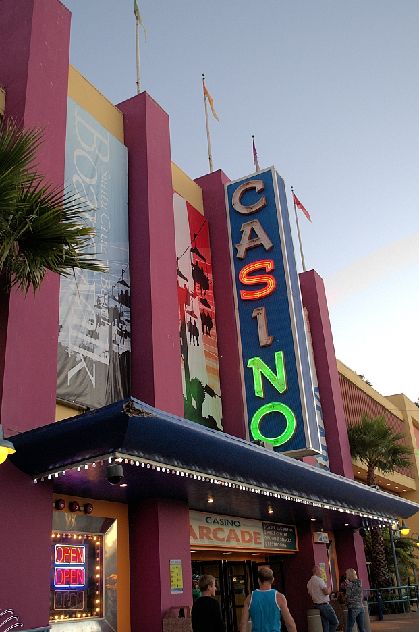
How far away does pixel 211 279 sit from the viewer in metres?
18.5

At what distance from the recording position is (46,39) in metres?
12.5

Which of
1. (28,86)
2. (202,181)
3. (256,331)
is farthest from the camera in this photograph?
(202,181)

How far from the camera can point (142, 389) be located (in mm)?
13250

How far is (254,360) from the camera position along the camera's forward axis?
1604 centimetres

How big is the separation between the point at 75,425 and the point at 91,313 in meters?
4.56

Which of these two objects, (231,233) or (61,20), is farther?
(231,233)

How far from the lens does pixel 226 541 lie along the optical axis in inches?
621

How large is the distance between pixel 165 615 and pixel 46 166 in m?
9.02

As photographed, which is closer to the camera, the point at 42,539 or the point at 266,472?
the point at 42,539

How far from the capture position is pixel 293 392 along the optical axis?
599 inches

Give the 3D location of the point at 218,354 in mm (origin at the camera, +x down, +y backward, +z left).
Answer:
(1129, -17938, -280)

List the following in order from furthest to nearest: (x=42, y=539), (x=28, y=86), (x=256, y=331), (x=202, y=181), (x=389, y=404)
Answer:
(x=389, y=404)
(x=202, y=181)
(x=256, y=331)
(x=28, y=86)
(x=42, y=539)

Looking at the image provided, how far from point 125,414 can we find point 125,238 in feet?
24.0

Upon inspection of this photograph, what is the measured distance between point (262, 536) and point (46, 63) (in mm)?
13706

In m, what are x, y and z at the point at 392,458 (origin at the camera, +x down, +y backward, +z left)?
(6.40, -27.36, -8.24)

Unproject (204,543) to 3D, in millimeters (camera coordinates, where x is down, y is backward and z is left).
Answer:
(5529, -14756, 115)

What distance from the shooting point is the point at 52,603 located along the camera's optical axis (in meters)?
10.7

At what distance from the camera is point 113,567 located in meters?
12.0

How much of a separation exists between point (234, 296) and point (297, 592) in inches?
390

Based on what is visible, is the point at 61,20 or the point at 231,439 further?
the point at 61,20

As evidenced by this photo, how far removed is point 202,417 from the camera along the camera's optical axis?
16081mm

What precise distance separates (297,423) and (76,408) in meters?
5.65
